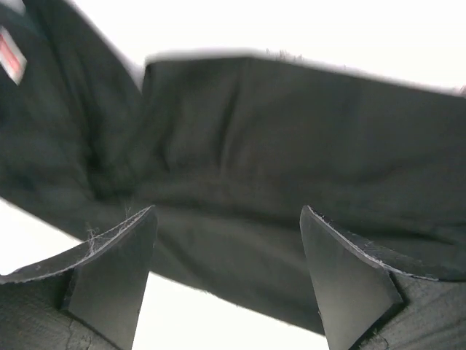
> Would a 10 centimetres advance of the TCP along its approach vector fall short of the small white tag seen at [13, 61]?
Options: Yes | No
Yes
> how far sideways is the small white tag seen at [13, 61] from the tool tip
Options: 23.1 centimetres to the right | 23.1 centimetres to the left
23.1 centimetres to the left
